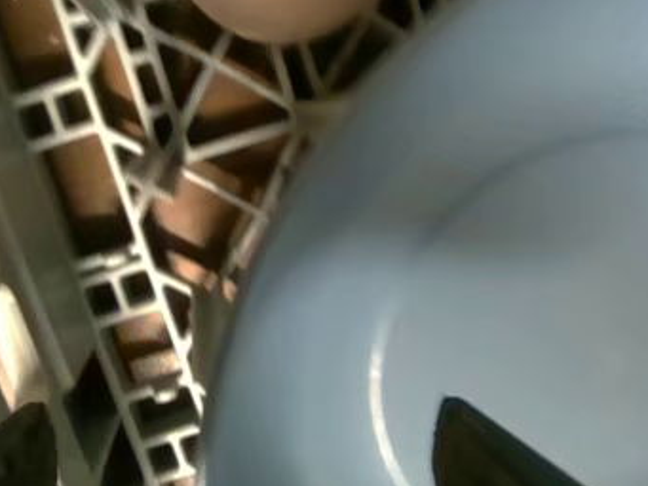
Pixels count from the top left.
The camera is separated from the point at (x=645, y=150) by 15 centimetres.
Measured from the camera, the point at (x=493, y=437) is 8 centimetres away.
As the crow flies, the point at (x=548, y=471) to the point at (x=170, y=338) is 18 centimetres.
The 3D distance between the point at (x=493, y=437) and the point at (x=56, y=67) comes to 19 centimetres.
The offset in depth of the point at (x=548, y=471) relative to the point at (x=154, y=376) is -16 centimetres.
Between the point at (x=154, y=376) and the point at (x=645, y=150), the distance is 18 centimetres.
